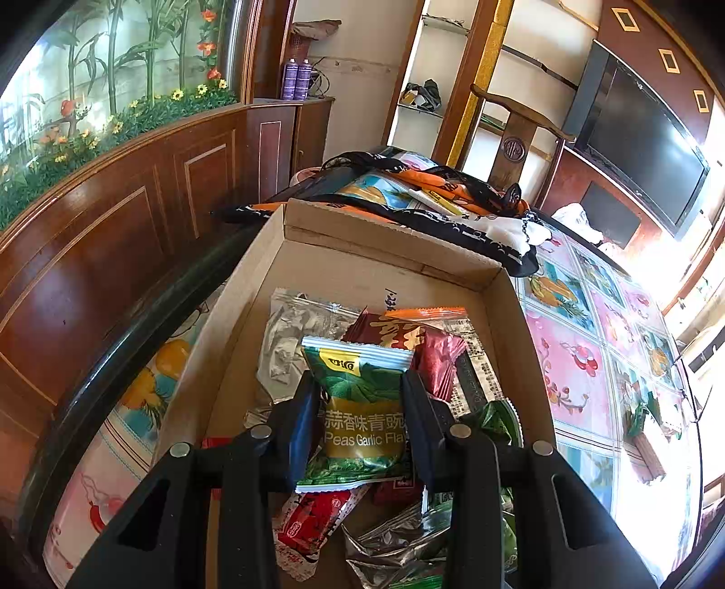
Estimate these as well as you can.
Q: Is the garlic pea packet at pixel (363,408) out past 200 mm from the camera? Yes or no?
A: No.
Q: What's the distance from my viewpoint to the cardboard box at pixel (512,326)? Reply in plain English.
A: Estimated at 201 mm.
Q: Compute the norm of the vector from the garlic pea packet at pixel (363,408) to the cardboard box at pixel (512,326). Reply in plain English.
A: Somewhere around 154 mm.
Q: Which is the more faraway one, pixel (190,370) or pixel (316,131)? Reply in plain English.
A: Pixel (316,131), by depth.
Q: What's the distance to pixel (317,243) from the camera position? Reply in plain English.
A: Roughly 237 mm.
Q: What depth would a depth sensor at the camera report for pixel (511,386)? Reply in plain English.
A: It's about 181 mm away.
